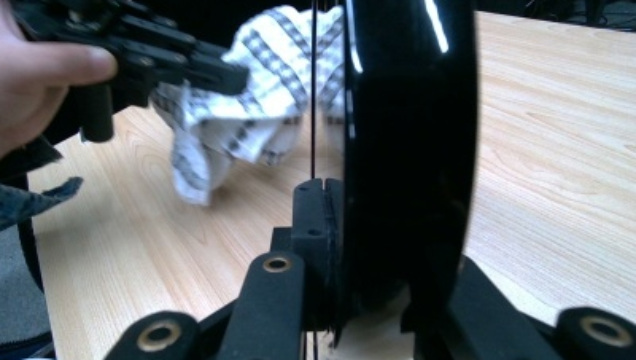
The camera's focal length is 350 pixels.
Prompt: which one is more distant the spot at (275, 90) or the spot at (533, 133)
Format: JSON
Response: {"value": "spot at (533, 133)"}

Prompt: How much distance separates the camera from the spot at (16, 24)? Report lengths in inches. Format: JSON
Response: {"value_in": 8.0}

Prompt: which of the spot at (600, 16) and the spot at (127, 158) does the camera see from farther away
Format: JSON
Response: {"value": "spot at (600, 16)"}

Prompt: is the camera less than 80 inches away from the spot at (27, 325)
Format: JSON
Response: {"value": true}

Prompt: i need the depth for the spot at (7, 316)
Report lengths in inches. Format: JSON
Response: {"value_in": 44.3}

